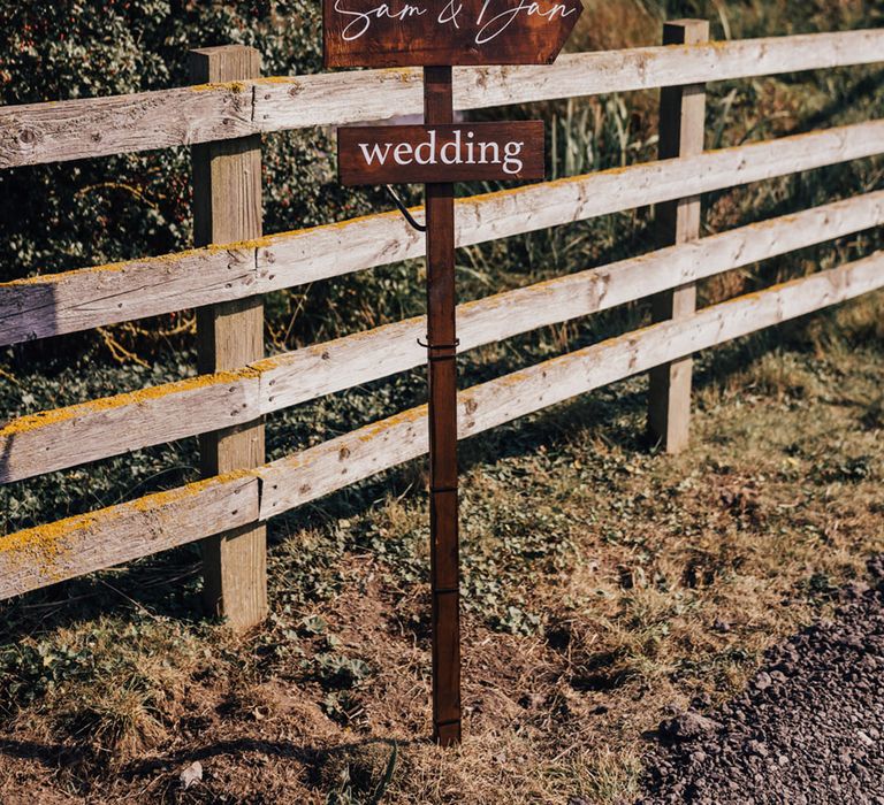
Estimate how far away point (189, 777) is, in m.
3.553
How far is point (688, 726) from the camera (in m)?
3.828
